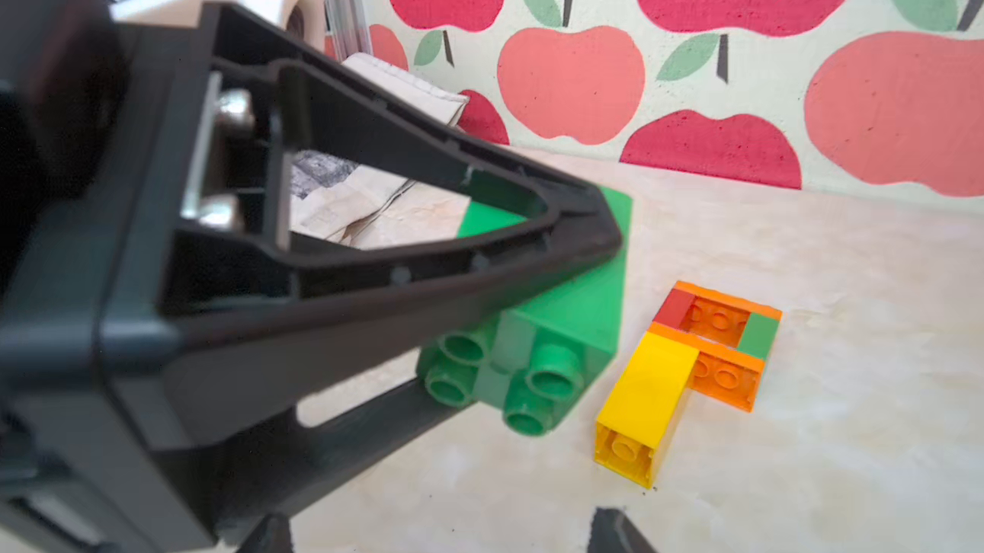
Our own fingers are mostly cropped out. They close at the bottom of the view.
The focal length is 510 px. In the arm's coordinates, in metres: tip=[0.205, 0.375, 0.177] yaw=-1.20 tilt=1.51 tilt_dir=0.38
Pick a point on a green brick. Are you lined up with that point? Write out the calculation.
Green brick: at (754, 345)
Where the gripper would land if it went straight down: below the image
Gap right in the image ≈ 0.171 m
Gap up in the image ≈ 0.180 m
Image right, in the arm's axes = (cos(yaw), sin(yaw)) = (cos(-1.20), sin(-1.20)) = (0.362, -0.932)
Image up, in the arm's axes = (-sin(yaw), cos(yaw)) = (0.932, 0.362)
Move = gap right × image right + gap up × image up = 0.171 × (0.362, -0.932) + 0.180 × (0.932, 0.362) = (0.230, -0.094) m
New position = tip + move = (0.205, 0.375) + (0.230, -0.094) = (0.435, 0.281) m
Length of the move = √(0.230² + (-0.094)²) = 0.248 m
Lined up (within 0.02 m)? 0.248 ≥ 0.02, so no
